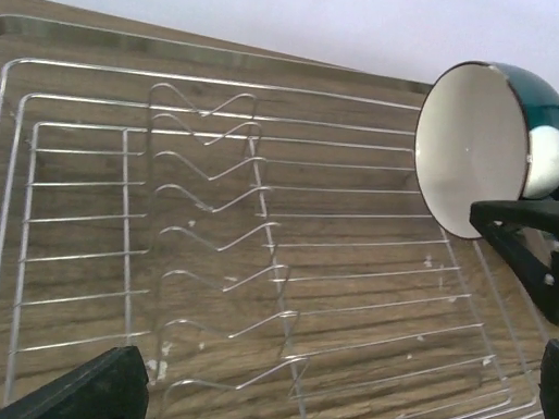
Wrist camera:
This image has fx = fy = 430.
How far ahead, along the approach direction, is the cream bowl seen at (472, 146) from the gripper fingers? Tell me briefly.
Something like 23.9cm.

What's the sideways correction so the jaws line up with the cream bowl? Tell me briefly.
Maybe 9.8cm right.

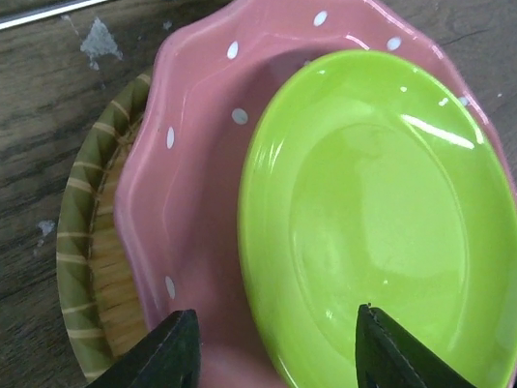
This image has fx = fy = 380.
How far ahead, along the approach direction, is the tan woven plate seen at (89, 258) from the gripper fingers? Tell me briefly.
Something like 2.6cm.

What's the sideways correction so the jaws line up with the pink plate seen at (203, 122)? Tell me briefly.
Maybe 2.5cm left.

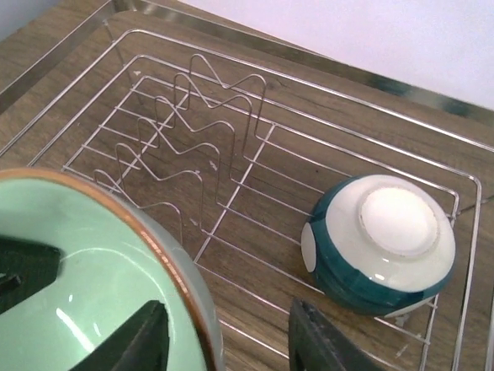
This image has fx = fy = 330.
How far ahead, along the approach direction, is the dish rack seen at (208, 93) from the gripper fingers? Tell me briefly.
Something like 36.7cm.

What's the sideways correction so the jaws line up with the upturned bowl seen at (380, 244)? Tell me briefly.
Maybe 10.4cm right.

